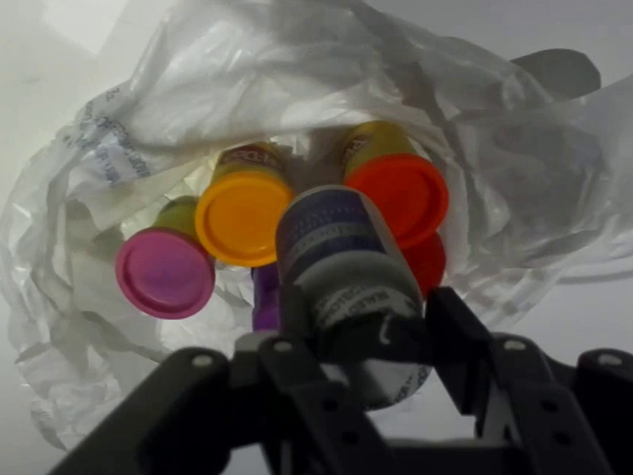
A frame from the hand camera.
What depth does the camera see the surface at x=183, y=259 at in cm? Use a full sentence.
Judging by eye, the surface at x=183, y=259 is 26.4 centimetres from the camera.
Tell me the distance from the viewpoint to the grey canister at pixel x=344, y=265. [cm] Use a full sentence.
Relative to the camera, the grey canister at pixel x=344, y=265 sits at a depth of 17.8 centimetres.
how far away is the surface at x=505, y=146 from the camera in this shot
[cm] Use a full sentence.
The surface at x=505, y=146 appears at a camera distance of 27.7 centimetres.
Tell me if the surface at x=74, y=397 is farther away than the surface at x=254, y=51. Write 1 for yes and 0 for no.
1
The surface at x=91, y=186 is how far from the camera in cm? Use a full sentence.
The distance from the camera to the surface at x=91, y=186 is 23.8 centimetres.
At what distance from the camera does the surface at x=93, y=156 appear in cm? Use a full sentence.
The distance from the camera to the surface at x=93, y=156 is 23.5 centimetres.
Let me know the depth of the surface at x=163, y=96. [cm] Use a full sentence.
The z-distance from the camera to the surface at x=163, y=96 is 23.0 centimetres.
